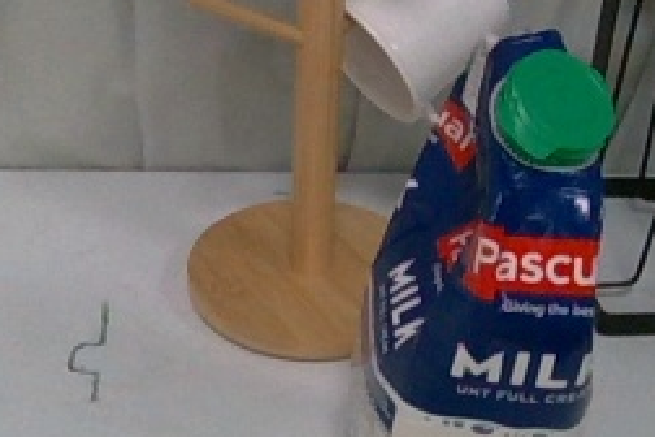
Q1. If the arm drove the camera straight at either of the wooden mug tree or the green cap located at (552, 107) at the same speed, which would leave less time to stop before impact?
(A) the wooden mug tree (B) the green cap
A1. B

Q2. Reading the picture like a line of English text, which of the wooden mug tree or the green cap located at (552, 107) would you reach last?
(A) the wooden mug tree (B) the green cap
A2. B

Q3. Going straight to the wooden mug tree from the green cap located at (552, 107), does the wrist move toward the image's right or left side?
(A) right (B) left
A3. B

